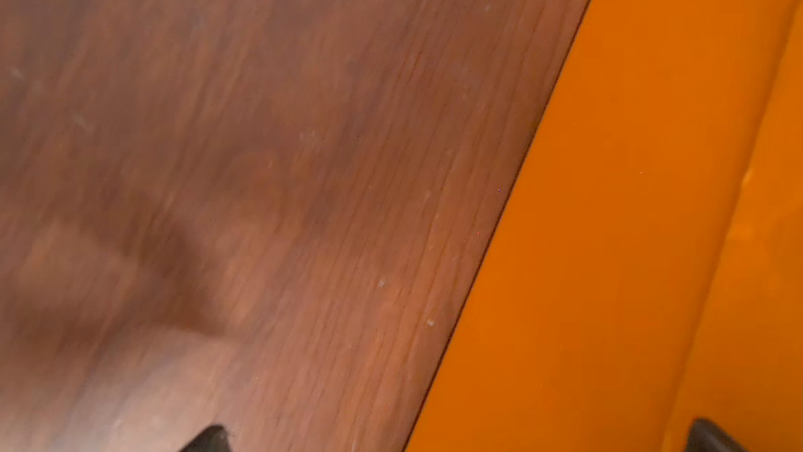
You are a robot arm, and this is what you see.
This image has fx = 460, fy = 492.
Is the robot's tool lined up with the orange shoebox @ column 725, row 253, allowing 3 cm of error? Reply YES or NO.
NO
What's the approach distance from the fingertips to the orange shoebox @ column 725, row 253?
about 2.9 cm
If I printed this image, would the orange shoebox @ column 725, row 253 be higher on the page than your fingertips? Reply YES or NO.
YES
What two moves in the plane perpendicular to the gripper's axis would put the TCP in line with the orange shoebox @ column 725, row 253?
right 6.4 cm; up 2.2 cm
